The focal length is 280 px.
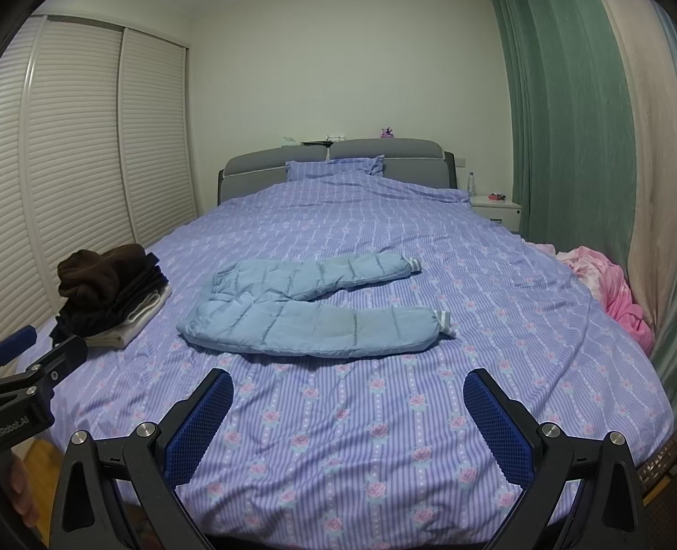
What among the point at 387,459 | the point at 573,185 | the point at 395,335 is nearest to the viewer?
the point at 387,459

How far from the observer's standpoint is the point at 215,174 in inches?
91.21

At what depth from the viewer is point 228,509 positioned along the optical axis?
225mm

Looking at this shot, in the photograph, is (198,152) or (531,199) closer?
(531,199)

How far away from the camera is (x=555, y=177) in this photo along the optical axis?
4.170 ft

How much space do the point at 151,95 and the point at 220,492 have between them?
2.535 metres

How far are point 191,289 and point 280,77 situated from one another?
213.1 centimetres

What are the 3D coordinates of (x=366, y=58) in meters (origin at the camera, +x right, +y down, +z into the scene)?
(0.206, -1.792, 1.804)

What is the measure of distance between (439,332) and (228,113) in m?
2.529

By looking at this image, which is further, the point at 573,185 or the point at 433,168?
the point at 433,168

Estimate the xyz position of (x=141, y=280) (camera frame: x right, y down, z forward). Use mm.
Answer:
(-485, 9, 569)

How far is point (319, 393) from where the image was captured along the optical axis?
384 mm

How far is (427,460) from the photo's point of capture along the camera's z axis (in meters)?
0.258

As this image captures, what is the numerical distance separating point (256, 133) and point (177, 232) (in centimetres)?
124.9

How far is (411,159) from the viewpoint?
6.144 feet

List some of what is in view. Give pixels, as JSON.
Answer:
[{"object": "green curtain", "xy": [566, 111]}, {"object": "pink cloth", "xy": [616, 292]}]

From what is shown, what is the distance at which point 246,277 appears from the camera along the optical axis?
63.7cm

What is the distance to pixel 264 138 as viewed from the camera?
2.157m
